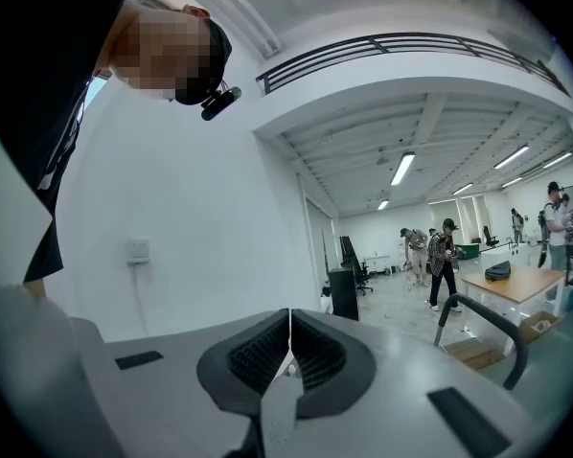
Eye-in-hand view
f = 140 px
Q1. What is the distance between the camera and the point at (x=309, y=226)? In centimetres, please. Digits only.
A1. 215.9

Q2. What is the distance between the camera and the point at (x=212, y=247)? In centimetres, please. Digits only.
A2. 72.9

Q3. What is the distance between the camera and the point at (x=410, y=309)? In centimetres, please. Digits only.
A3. 197.0

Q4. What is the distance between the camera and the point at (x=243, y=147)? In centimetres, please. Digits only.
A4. 113.4

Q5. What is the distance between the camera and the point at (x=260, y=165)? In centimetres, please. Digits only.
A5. 131.5

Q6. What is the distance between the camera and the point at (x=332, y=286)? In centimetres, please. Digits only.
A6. 216.4

